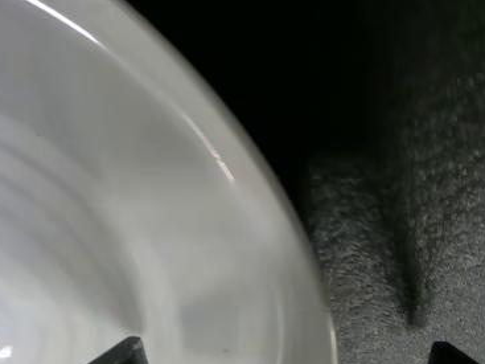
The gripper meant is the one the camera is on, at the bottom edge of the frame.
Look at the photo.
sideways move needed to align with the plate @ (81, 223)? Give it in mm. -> Left: 44 mm.
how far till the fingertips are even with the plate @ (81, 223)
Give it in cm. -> Approx. 1.1 cm.
